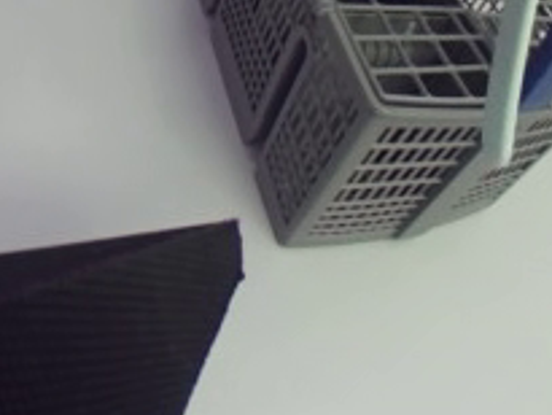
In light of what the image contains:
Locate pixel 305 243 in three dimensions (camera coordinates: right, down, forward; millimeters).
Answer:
(14, 18, 307)

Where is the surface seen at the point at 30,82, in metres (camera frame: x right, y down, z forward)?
(-0.135, -0.060, 0.310)

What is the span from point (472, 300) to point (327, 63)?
0.539ft

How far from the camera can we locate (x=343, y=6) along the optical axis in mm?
229

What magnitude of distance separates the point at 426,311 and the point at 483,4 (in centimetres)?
16.1

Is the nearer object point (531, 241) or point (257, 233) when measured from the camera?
point (257, 233)

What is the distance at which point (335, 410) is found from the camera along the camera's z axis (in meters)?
0.272

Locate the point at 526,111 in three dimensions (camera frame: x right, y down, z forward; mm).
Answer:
(101, -37, 231)

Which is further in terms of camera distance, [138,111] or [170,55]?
[170,55]

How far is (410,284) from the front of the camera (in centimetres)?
32.0

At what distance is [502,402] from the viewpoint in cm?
29.6

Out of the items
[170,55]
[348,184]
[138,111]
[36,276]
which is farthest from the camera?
[170,55]

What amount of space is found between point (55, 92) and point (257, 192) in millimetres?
121

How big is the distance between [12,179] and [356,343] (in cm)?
18.3

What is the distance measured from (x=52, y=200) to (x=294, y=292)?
0.408ft

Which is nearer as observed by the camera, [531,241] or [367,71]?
[367,71]

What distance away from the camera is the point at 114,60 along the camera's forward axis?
0.336 m

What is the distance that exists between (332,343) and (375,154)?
10.2 centimetres

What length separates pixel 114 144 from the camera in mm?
310

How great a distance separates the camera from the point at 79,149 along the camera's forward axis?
0.987ft

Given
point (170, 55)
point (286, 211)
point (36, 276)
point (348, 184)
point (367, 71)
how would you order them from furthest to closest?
point (170, 55) > point (286, 211) > point (348, 184) > point (367, 71) > point (36, 276)

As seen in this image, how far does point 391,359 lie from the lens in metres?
0.294

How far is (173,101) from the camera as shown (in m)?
0.335
